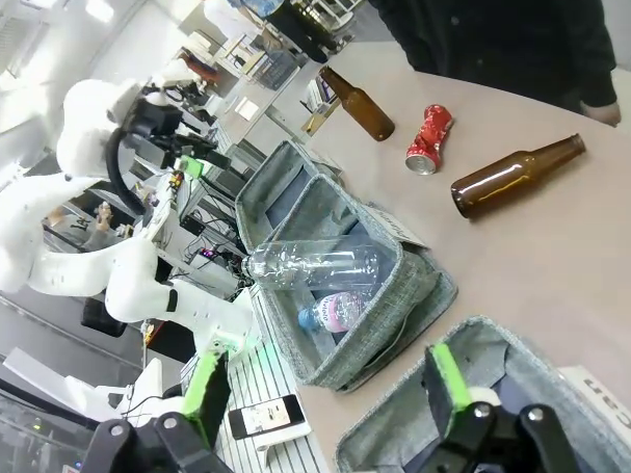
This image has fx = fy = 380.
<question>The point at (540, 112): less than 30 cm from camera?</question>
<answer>no</answer>
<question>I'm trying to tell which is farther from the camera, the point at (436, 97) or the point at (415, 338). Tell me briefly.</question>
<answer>That's the point at (436, 97).</answer>
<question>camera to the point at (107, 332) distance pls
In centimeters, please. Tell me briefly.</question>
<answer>Close to 254.4 cm.</answer>
